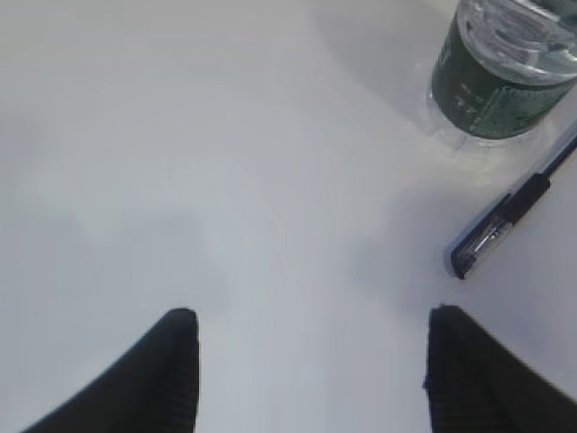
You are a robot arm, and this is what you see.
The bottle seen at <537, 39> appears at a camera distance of 20.2 centimetres.
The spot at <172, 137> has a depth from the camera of 31.5 centimetres.
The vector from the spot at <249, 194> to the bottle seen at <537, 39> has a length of 15.8 centimetres.
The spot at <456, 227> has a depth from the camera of 29.6 centimetres.
